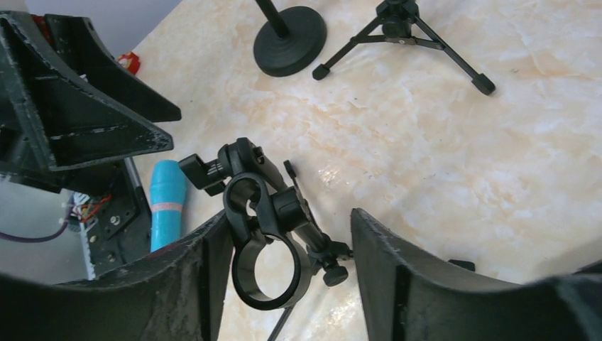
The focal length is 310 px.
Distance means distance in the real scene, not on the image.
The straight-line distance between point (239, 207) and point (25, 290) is ten centimetres.
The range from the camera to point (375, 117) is thirty-four centimetres.
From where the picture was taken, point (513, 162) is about twenty-seven centimetres away.
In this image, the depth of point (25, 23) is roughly eighteen centimetres.
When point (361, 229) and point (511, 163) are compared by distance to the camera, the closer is point (361, 229).
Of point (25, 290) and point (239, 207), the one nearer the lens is point (25, 290).
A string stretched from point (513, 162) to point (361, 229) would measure twenty-three centimetres.
